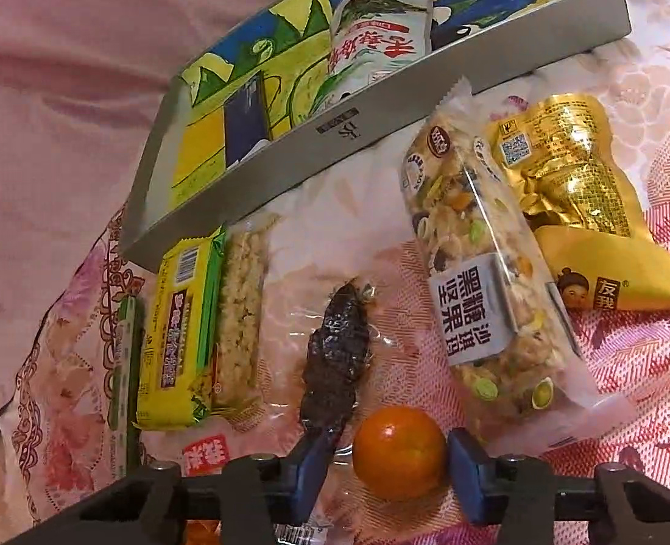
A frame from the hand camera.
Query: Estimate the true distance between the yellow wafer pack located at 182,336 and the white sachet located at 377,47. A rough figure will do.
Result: 20 cm
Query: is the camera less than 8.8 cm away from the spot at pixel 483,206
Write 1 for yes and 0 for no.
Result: 0
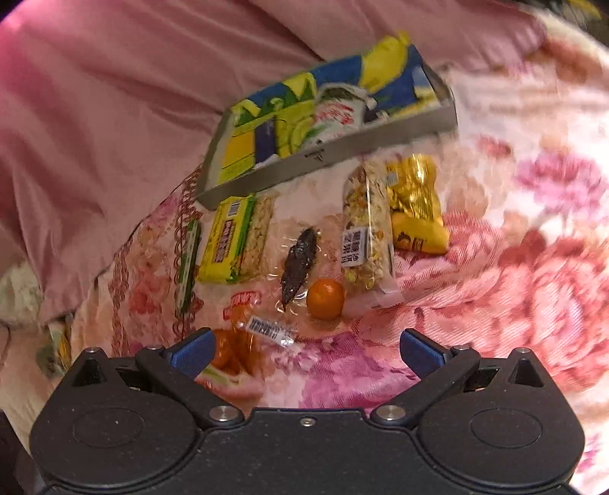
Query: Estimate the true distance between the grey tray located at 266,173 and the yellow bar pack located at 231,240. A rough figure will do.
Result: 10 cm
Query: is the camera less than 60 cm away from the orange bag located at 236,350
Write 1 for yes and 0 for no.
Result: 1
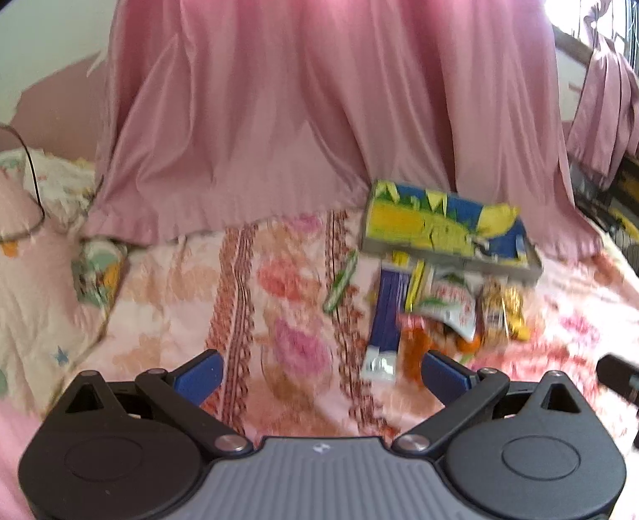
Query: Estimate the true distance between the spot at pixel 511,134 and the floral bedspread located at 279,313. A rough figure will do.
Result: 67 cm
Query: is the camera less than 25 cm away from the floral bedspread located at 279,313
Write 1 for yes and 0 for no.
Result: 0
